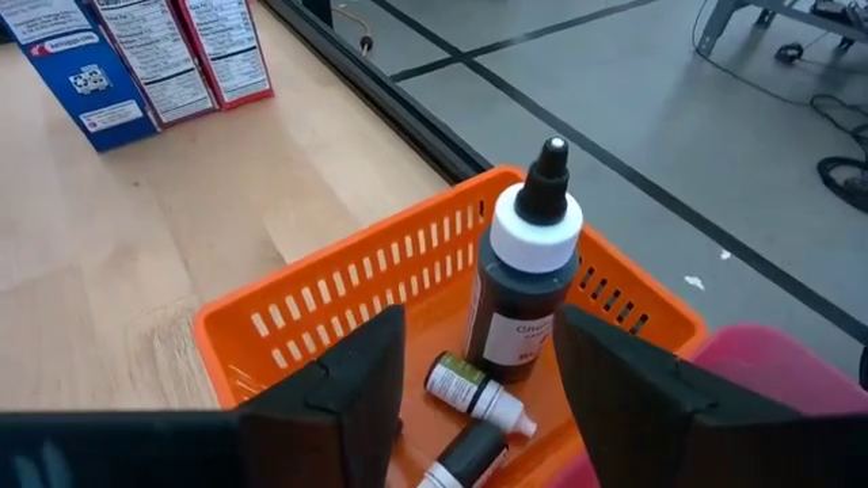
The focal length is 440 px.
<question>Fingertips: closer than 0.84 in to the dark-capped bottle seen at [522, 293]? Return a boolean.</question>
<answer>false</answer>
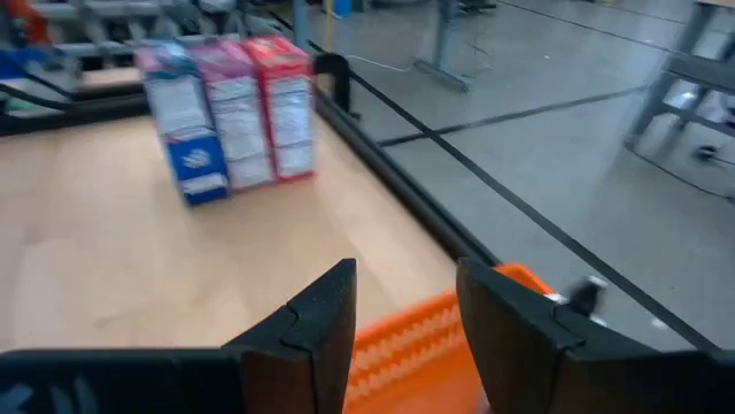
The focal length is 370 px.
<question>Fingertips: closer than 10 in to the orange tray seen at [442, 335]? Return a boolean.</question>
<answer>true</answer>
